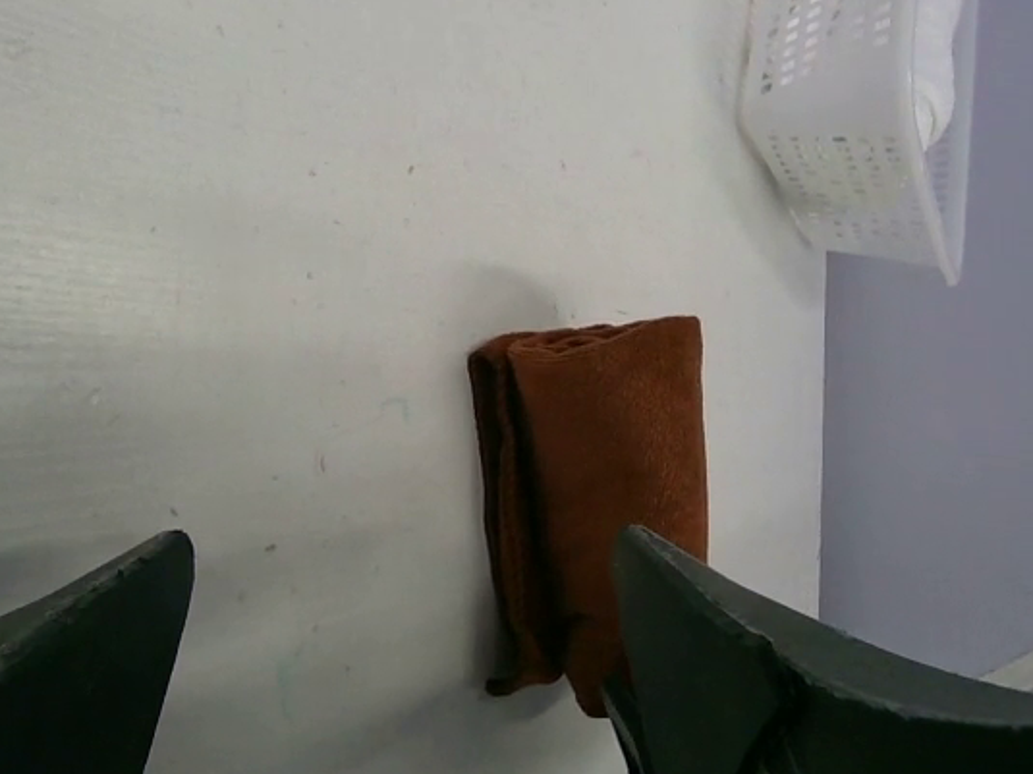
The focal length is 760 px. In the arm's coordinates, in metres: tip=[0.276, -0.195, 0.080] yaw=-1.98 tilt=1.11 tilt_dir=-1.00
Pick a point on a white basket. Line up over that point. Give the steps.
White basket: pixel (829, 118)
Going straight down, the gripper lands at: (199, 506)
Gap right in the image ≈ 0.381 m
Gap up in the image ≈ 0.203 m
Image right, in the arm's axes = (cos(yaw), sin(yaw)) = (cos(-1.98), sin(-1.98)) = (-0.398, -0.917)
Image up, in the arm's axes = (-sin(yaw), cos(yaw)) = (0.917, -0.398)
Move = gap right × image right + gap up × image up = 0.381 × (-0.398, -0.917) + 0.203 × (0.917, -0.398) = (0.035, -0.430) m
Goal = tip + move = (0.276, -0.195) + (0.035, -0.430) = (0.311, -0.625) m
Distance to move = √(0.035² + (-0.430)²) = 0.431 m
Lined up to begin with (within 0.02 m)? 0.431 ≥ 0.02, so no
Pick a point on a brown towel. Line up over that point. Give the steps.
Brown towel: pixel (589, 414)
Going straight down, the gripper lands at: (199, 506)
Gap right in the image ≈ 0.123 m
Gap up in the image ≈ 0.025 m
Image right, in the arm's axes = (cos(yaw), sin(yaw)) = (cos(-1.98), sin(-1.98)) = (-0.398, -0.917)
Image up, in the arm's axes = (-sin(yaw), cos(yaw)) = (0.917, -0.398)
Move = gap right × image right + gap up × image up = 0.123 × (-0.398, -0.917) + 0.025 × (0.917, -0.398) = (-0.026, -0.123) m
Goal = tip + move = (0.276, -0.195) + (-0.026, -0.123) = (0.250, -0.318) m
Distance to move = √((-0.026)² + (-0.123)²) = 0.126 m
Lined up to begin with (within 0.02 m)? 0.126 ≥ 0.02, so no
